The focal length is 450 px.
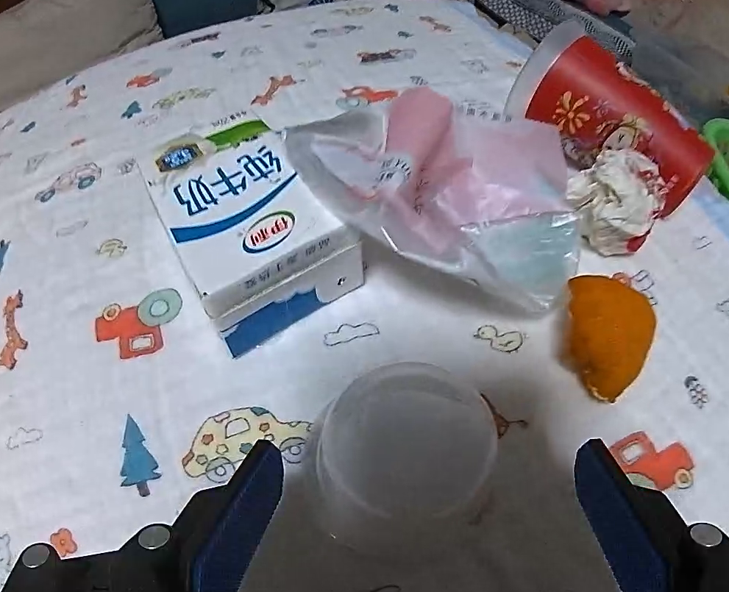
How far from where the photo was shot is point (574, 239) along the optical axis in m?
0.181

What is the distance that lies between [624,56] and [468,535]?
105.5cm

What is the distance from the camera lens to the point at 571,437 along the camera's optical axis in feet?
0.499

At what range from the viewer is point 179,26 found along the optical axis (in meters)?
0.941

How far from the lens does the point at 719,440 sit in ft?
0.477

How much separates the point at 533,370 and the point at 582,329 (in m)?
0.031

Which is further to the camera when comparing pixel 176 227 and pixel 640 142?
pixel 640 142

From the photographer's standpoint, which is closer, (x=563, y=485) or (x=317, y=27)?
(x=563, y=485)

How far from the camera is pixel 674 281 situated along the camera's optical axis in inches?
7.90

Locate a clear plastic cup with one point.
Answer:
[404,451]

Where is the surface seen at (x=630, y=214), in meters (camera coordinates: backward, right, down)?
(-0.174, 0.116, -0.038)

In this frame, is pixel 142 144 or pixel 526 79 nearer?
pixel 526 79

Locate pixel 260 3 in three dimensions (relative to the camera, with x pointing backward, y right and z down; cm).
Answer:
(-96.2, -29.0, -74.4)

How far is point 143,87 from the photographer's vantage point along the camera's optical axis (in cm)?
34.0

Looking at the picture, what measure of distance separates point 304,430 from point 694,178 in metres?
0.233

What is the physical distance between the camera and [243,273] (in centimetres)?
14.8

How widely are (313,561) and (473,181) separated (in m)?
0.164

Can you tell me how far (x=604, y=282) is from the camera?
0.158 m
